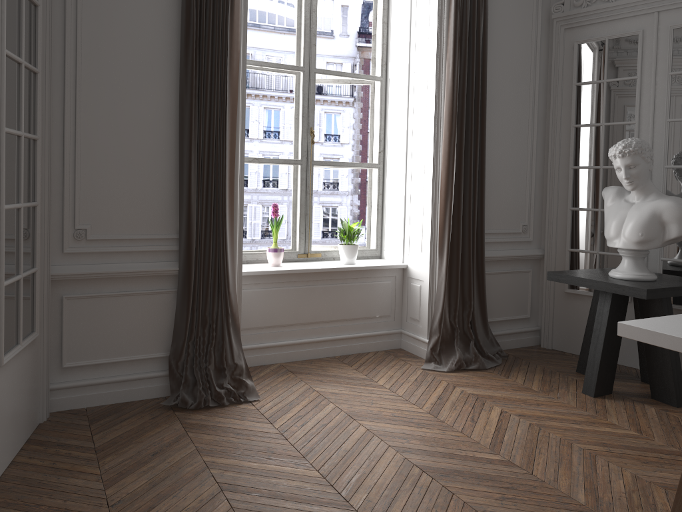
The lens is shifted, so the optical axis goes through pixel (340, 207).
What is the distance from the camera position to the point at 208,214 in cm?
359

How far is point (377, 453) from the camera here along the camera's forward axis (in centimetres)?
288

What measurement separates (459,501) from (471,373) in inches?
69.9

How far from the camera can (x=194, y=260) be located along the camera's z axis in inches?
139

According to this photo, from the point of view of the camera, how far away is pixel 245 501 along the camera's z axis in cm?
242

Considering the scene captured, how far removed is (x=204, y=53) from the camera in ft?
11.7

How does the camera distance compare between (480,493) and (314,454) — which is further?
(314,454)

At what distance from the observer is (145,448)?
2873 mm

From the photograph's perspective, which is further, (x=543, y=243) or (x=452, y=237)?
(x=543, y=243)

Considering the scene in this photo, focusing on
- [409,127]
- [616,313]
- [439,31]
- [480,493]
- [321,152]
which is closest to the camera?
[480,493]

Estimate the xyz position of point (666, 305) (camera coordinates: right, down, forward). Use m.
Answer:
(2.05, 0.61, 3.71)

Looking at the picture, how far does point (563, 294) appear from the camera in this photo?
4.82 meters

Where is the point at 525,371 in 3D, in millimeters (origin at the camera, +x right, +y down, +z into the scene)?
(1336, 1181, 4255)

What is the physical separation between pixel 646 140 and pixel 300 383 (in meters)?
3.05

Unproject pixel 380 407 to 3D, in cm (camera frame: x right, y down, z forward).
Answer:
(24, 118, 350)

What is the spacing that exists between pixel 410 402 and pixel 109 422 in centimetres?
172

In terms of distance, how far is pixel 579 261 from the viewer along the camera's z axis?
4.72m

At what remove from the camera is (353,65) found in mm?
7858

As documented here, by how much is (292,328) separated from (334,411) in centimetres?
104

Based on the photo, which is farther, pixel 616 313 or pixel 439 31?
pixel 439 31

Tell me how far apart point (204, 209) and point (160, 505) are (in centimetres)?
171

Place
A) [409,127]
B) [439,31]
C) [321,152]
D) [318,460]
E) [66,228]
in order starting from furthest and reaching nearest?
[321,152], [409,127], [439,31], [66,228], [318,460]

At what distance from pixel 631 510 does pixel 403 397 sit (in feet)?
4.85
